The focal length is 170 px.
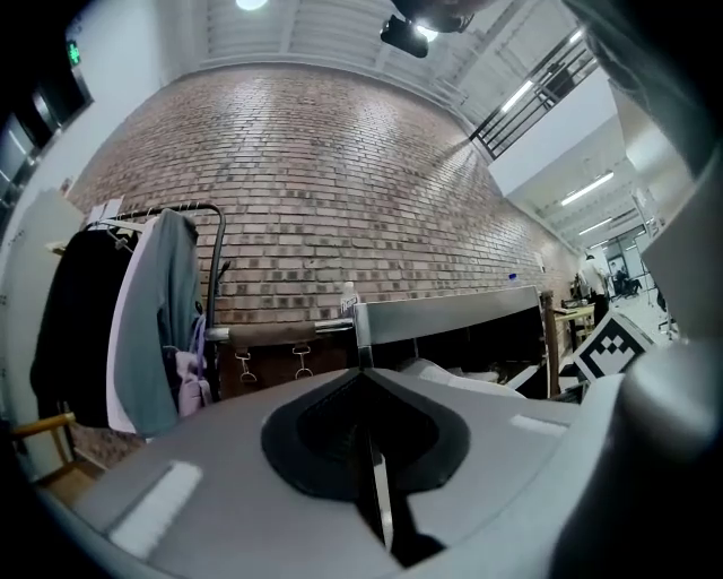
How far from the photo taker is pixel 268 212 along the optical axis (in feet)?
2.585

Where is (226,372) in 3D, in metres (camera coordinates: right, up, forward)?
(-0.265, -0.168, 0.261)

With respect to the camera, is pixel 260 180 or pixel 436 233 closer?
pixel 260 180

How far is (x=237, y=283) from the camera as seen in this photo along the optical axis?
2.156 ft

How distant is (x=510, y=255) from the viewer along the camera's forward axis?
155.2 cm

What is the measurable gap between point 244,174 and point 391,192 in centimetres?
97.0

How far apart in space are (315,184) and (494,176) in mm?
3060

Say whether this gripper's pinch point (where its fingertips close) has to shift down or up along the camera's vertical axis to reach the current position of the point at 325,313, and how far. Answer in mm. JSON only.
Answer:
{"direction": "down", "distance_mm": 68}

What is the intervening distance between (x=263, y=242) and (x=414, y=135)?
212.0 cm

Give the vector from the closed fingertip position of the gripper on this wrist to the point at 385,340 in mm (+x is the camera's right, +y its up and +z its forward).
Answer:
(36, -47, 196)

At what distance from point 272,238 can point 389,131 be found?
5.645 feet

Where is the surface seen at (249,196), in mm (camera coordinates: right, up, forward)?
(-622, 499, 774)

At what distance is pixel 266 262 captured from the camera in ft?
2.366

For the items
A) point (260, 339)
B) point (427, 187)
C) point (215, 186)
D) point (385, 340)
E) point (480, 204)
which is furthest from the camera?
point (480, 204)

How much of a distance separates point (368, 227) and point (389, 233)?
0.132 meters

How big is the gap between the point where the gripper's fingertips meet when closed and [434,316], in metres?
0.277

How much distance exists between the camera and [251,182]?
79.7 cm

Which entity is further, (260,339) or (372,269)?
(372,269)

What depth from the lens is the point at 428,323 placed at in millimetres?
337

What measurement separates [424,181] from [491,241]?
35.85 inches

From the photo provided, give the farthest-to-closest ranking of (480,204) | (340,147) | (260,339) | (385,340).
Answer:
(480,204)
(340,147)
(385,340)
(260,339)

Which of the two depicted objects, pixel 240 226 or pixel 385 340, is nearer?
pixel 385 340

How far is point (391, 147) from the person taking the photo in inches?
52.23

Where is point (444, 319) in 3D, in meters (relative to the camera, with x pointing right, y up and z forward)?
(0.181, -0.072, 0.350)

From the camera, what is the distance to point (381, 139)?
1.323 metres

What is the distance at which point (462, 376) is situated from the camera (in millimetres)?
508

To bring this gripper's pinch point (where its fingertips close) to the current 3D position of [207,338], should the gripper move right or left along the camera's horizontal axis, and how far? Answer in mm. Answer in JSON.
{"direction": "left", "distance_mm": 307}
